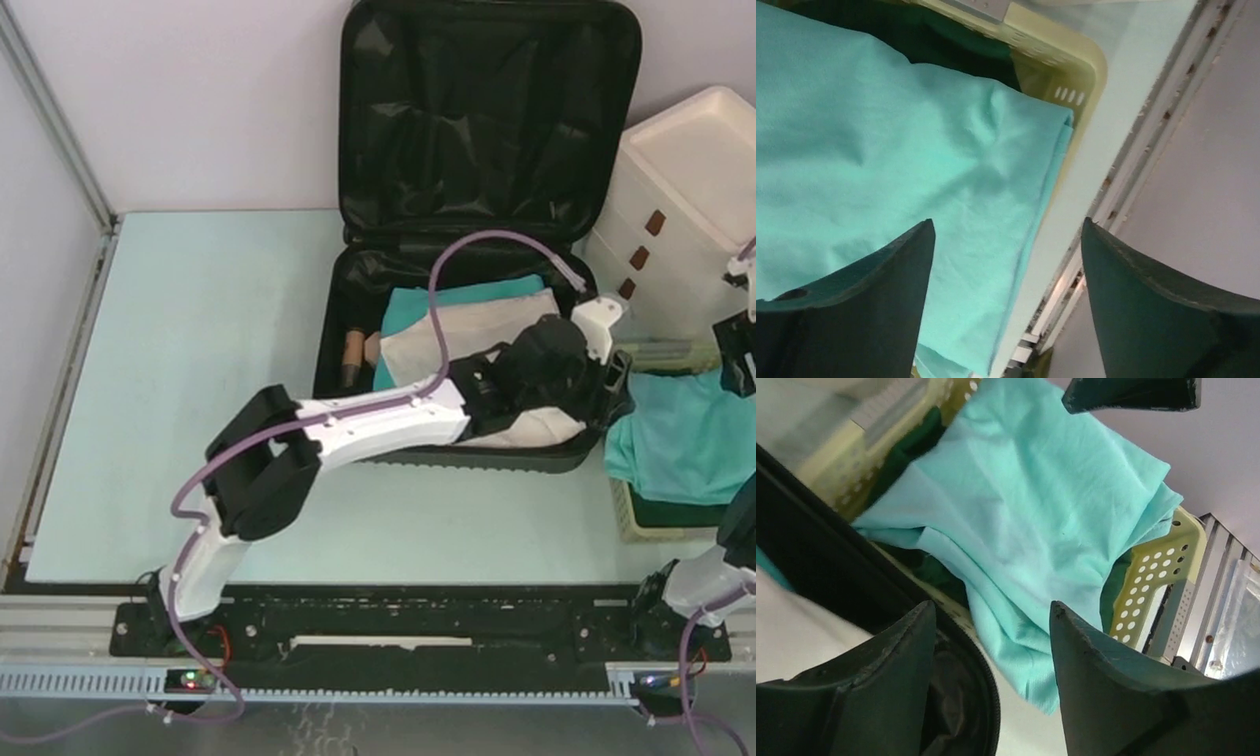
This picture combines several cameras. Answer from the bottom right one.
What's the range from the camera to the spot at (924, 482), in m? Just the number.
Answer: 0.232
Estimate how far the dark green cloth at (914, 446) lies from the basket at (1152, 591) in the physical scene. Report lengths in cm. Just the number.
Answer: 25.9
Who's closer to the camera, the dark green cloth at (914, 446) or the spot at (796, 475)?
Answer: spot at (796, 475)
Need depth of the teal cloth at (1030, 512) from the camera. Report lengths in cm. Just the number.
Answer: 29.4
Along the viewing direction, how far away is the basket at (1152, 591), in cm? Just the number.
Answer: 33.3
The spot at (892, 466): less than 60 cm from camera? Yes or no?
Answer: Yes
